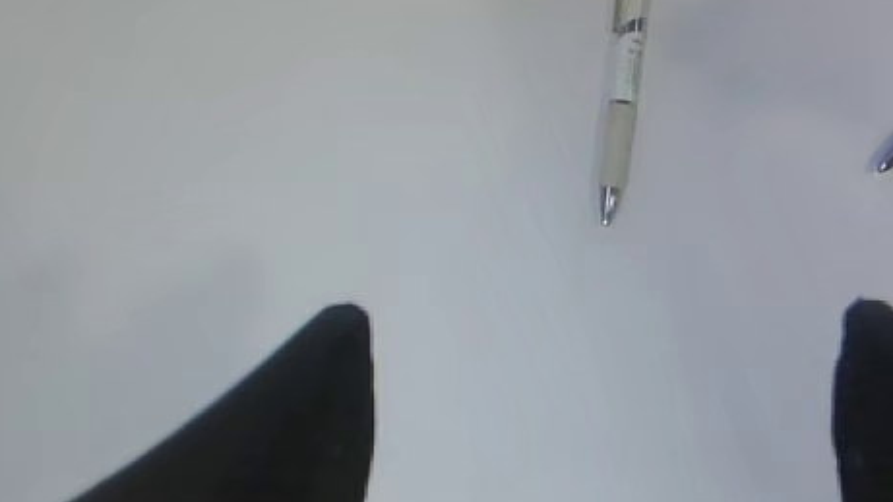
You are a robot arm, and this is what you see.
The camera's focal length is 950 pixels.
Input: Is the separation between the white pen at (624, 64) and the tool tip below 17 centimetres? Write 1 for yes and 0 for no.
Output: 0
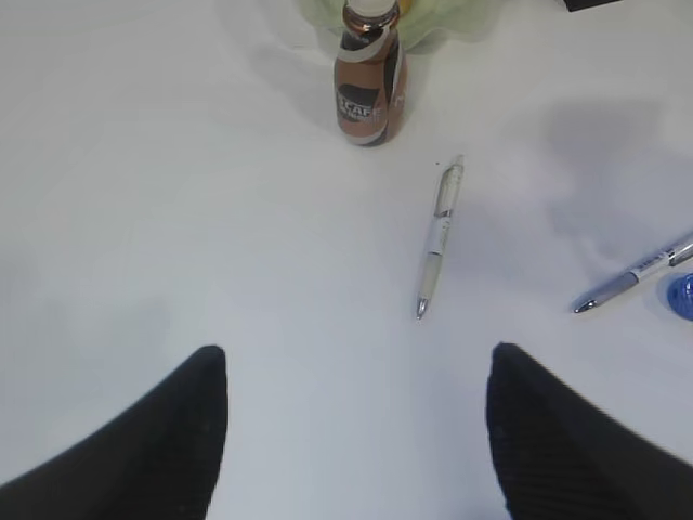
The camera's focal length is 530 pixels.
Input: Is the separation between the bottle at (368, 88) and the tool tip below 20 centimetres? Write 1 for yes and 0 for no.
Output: 0
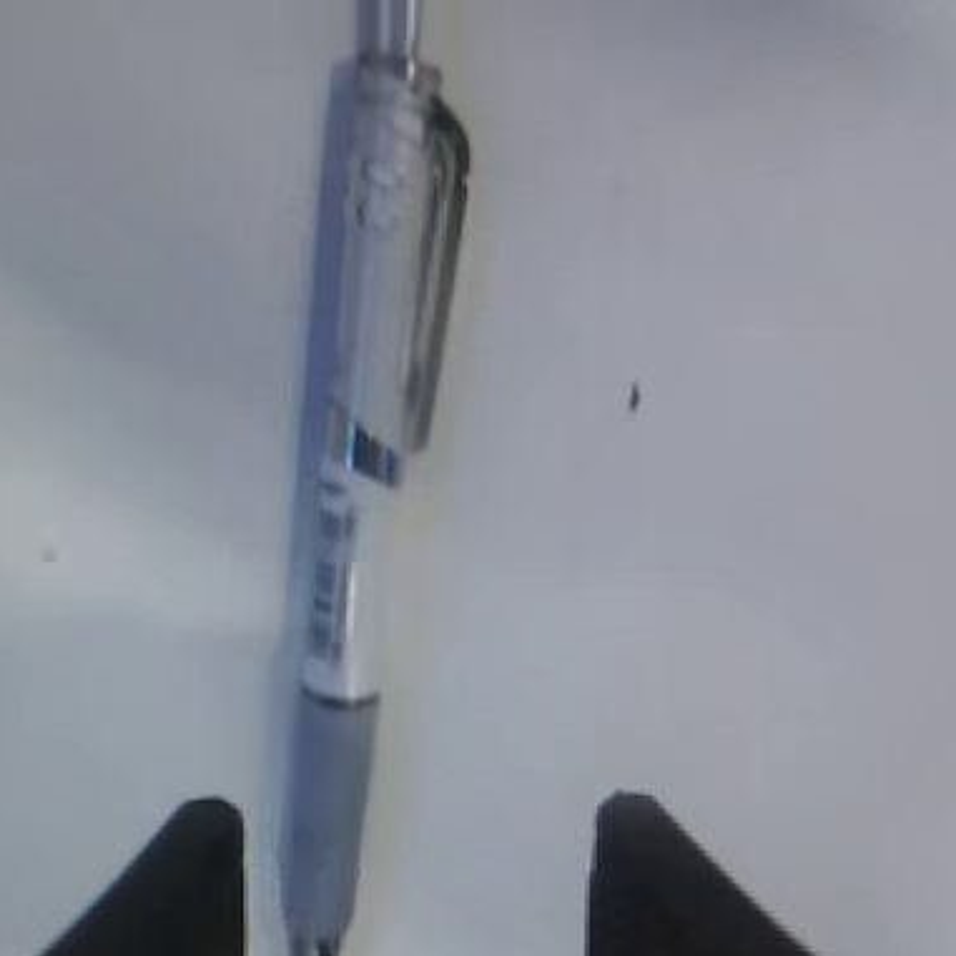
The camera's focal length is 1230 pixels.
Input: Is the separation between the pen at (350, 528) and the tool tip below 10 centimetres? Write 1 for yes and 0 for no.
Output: 1
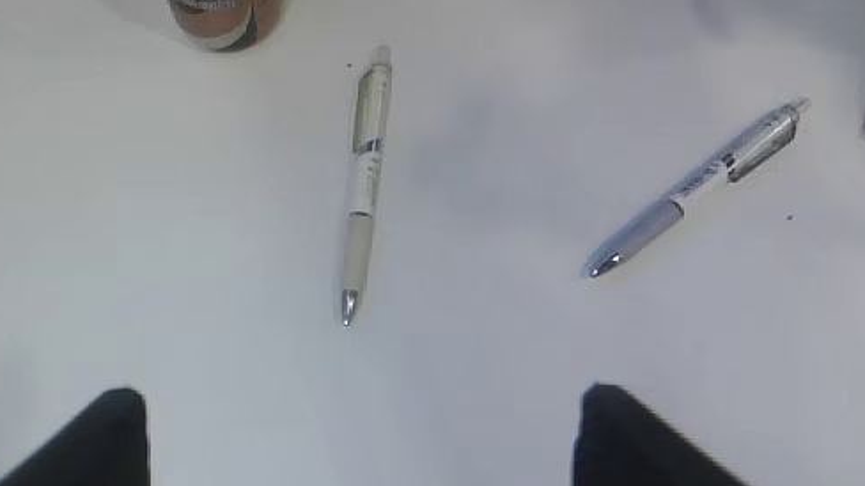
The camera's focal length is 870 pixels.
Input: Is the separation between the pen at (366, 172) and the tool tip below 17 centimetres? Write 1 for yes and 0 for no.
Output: 0
